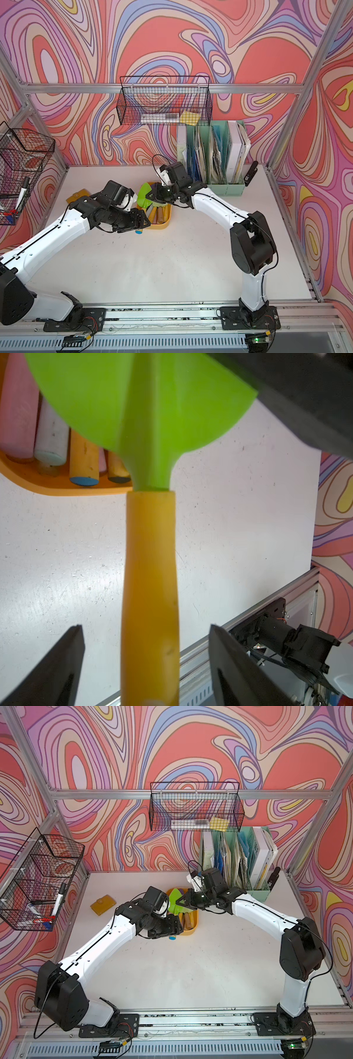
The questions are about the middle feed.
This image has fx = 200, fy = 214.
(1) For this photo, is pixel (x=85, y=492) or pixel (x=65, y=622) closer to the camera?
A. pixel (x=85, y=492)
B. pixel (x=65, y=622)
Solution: A.
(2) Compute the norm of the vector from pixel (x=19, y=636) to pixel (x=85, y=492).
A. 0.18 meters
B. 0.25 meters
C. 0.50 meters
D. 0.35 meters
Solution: A.
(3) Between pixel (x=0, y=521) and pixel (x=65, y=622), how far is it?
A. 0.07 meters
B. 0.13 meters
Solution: B.
